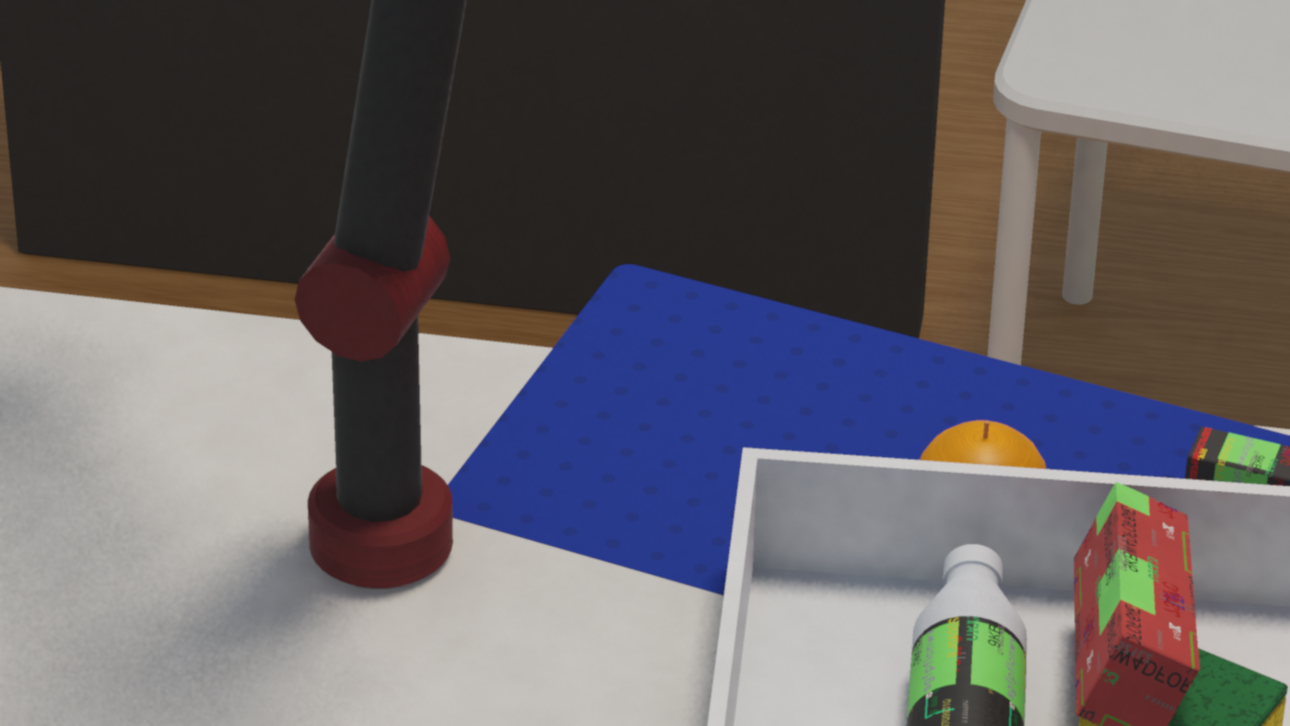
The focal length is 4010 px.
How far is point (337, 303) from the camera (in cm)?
197.5
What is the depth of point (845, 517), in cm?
206.2
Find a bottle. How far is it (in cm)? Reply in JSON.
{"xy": [968, 649], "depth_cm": 195.0}
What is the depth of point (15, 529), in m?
2.110
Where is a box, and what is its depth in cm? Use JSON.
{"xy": [1134, 613], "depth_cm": 188.1}
